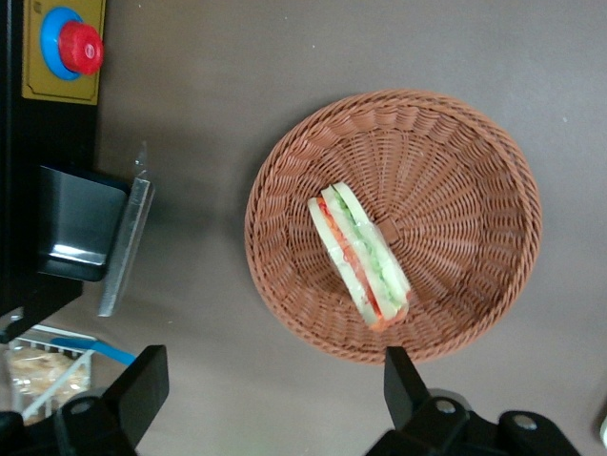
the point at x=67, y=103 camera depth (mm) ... 350
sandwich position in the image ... x=360, y=255
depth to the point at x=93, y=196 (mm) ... 365
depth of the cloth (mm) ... Not in view.
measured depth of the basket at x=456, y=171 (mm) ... 384
